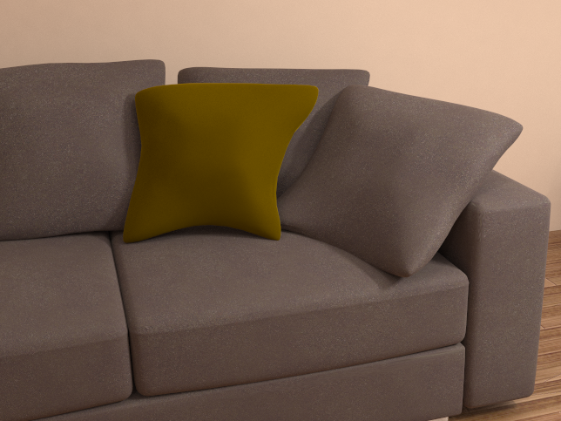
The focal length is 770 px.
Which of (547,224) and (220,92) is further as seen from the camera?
(220,92)

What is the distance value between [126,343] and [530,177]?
8.57 feet

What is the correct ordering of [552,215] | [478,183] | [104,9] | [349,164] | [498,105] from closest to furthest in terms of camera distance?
[478,183]
[349,164]
[104,9]
[498,105]
[552,215]

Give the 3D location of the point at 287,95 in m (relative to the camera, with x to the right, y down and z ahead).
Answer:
(0.02, -0.39, 2.61)

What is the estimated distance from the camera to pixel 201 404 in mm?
2210

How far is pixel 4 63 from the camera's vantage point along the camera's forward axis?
3.15 metres

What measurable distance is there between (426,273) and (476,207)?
0.82 feet

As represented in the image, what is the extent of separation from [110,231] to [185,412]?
88cm

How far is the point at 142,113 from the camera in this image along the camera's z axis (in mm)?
2681

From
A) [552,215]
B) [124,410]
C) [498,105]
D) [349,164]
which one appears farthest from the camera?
[552,215]

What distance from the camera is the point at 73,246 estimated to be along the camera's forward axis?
2601 millimetres

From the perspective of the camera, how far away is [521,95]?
384 centimetres

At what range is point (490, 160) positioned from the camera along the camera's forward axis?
7.61 ft

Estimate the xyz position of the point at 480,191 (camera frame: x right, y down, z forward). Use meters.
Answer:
(0.62, -0.06, 2.40)

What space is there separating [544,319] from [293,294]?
1.46m

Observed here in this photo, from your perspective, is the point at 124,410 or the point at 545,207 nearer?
the point at 124,410

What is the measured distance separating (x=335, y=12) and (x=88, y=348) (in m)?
2.02

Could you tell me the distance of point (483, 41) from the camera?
3692 mm

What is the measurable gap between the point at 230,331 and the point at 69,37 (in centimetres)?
164

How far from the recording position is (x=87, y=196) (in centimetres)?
265

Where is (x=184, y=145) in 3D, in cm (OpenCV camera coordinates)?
(-32, -22, 255)

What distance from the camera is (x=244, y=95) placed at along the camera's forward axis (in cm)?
264

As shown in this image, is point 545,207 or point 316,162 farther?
point 316,162
